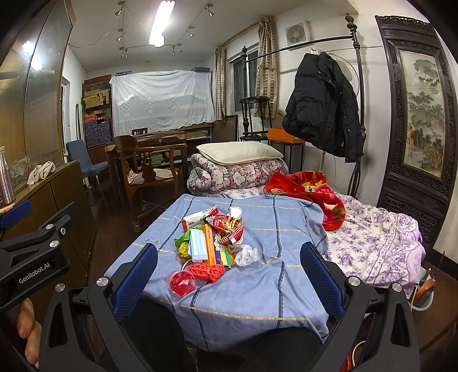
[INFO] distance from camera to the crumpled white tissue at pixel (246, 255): 14 in.
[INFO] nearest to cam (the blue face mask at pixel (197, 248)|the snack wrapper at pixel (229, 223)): The blue face mask.
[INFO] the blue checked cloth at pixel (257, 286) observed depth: 12 in.
